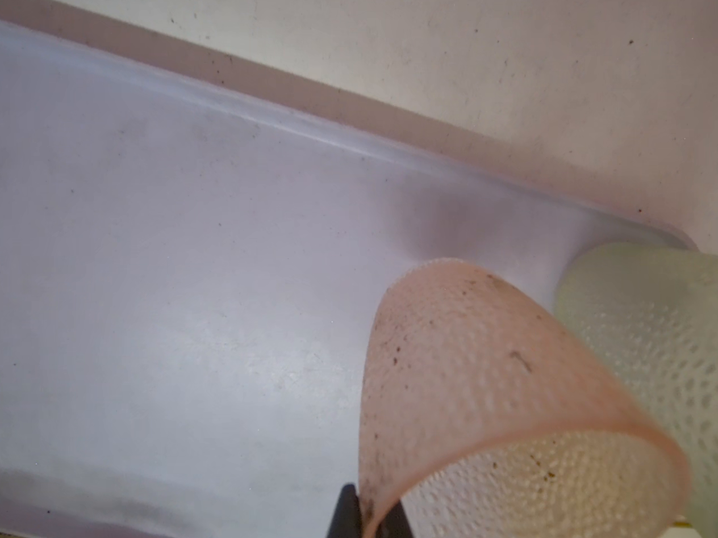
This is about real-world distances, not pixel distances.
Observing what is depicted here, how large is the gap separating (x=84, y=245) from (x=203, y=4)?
117 millimetres

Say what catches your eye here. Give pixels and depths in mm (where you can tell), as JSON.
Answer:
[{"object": "pale green glass", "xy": [695, 360]}, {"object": "tray", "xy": [136, 243], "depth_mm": 186}, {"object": "pink glass", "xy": [489, 407]}]

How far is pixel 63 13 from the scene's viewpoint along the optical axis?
16.1 cm

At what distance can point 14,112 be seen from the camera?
0.558 feet

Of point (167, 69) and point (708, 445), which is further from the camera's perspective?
point (167, 69)

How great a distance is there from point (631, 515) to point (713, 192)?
0.507 ft

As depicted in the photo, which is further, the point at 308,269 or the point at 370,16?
the point at 308,269

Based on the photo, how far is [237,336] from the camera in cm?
20.0

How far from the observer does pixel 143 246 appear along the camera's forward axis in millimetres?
186

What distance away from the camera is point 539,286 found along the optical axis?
19.0 cm

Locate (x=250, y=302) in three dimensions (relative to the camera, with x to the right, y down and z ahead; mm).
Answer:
(-55, 17, 194)

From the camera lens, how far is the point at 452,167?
0.172 metres

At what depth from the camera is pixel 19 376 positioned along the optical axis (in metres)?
0.210

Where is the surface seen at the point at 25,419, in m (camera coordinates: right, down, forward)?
(-0.192, 0.082, 0.219)

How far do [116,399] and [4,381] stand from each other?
6.2cm

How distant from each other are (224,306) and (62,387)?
0.107 metres

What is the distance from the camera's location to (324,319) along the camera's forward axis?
196 millimetres

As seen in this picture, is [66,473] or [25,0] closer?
[25,0]
